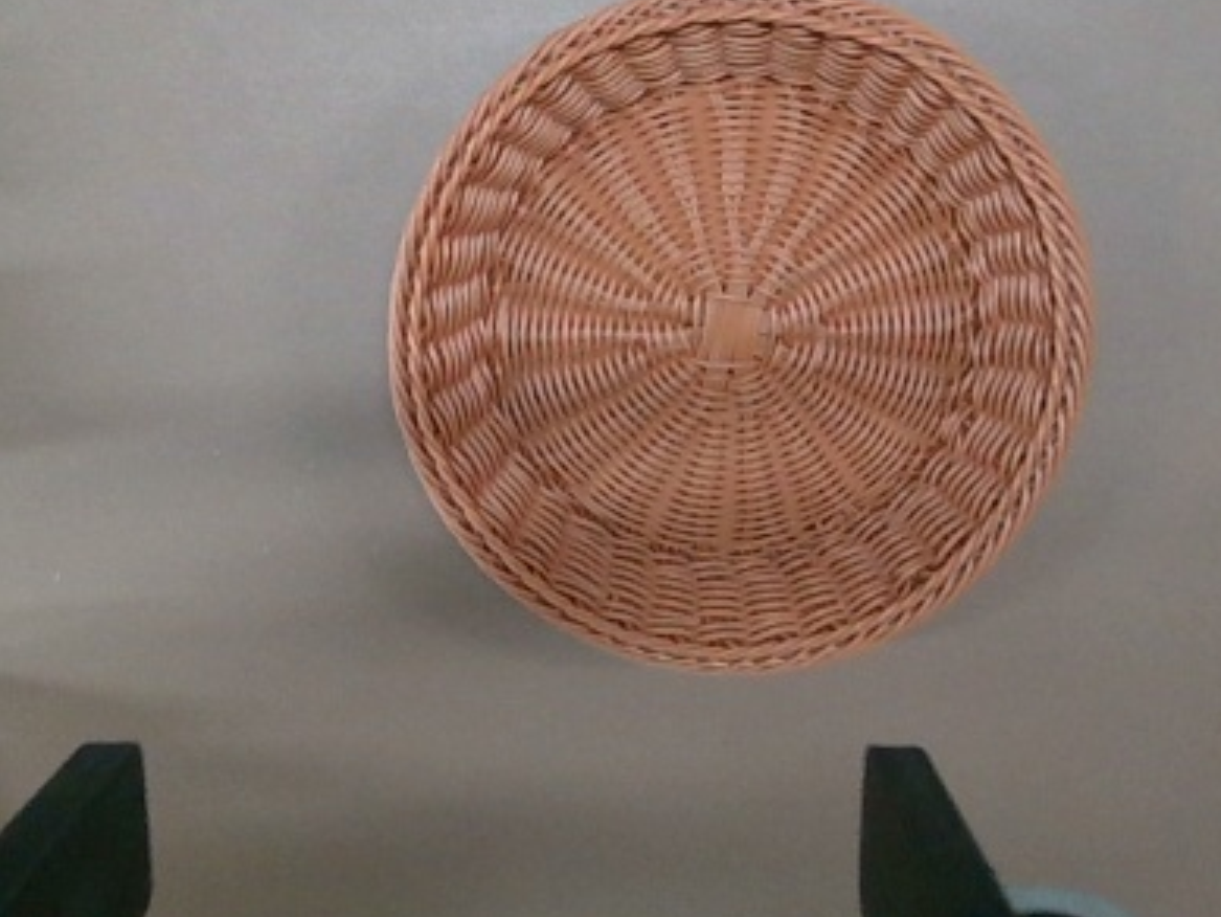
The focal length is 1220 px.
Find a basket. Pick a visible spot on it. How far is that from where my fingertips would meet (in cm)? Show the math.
Where the fingertips would meet: pixel (514, 764), depth ≈ 16.3 cm
Basket: pixel (739, 340), depth ≈ 55.1 cm
Ahead = object depth - fingertip depth = 55.1 - 16.3 = 38.8 cm
Right of the fingertips ≈ 7.3 cm
Down from the fingertips ≈ -6.8 cm
Straight-line distance = sqrt(ahead^2 + right^2 + down^2) = sqrt(38.8^2 + 7.3^2 + (-6.8)^2) = 40.1 cm
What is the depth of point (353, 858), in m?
0.610
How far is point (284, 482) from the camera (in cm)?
57.6
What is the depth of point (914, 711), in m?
0.594
